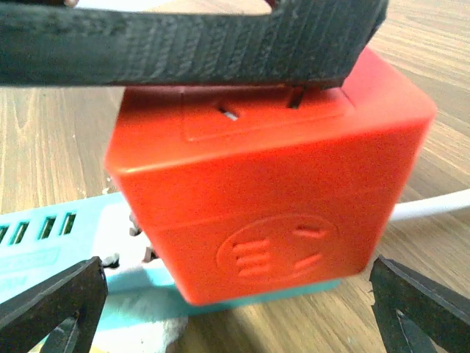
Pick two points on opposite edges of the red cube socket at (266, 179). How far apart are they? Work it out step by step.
Physical span ≈ 5.3 cm
Edges: (128, 202), (416, 155)
Span in pixels = √((416 − 128)² + (202 − 155)²) = 292 px
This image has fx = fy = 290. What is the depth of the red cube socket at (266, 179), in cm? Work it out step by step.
Distance from the camera = focal length × physical span / span in pixels = 290 × 5.3 / 292 = 5.3 cm
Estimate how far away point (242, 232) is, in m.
0.061
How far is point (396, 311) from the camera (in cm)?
8.1
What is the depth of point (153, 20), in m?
0.038
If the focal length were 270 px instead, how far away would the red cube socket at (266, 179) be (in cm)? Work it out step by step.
Distance from the camera = focal length × physical span / span in pixels = 270 × 5.3 / 292 = 4.9 cm
